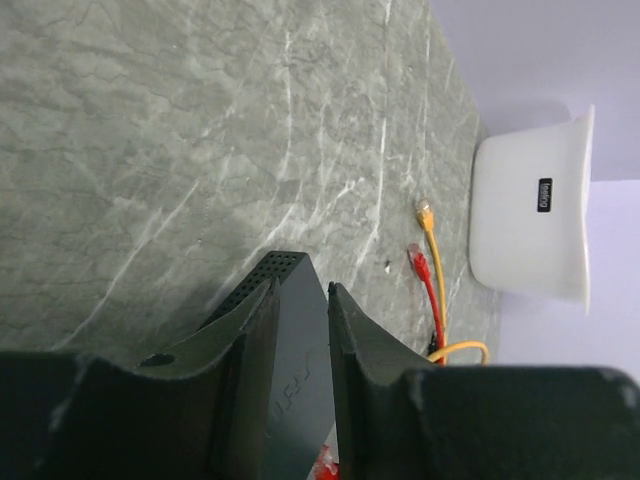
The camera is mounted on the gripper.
Where along the depth axis is pixel [231, 436], counting from the camera?
=> 7.3 cm
Let me know the depth of pixel [135, 335].
=> 15.1 cm
Please report the distance between the lens and pixel [450, 205].
=> 49.1 cm
How far is it from pixel [135, 335] over to pixel [278, 349]?
=> 6.3 cm
Identify whichever of pixel [515, 146] and pixel [160, 23] lies farther from the camera.
=> pixel [515, 146]
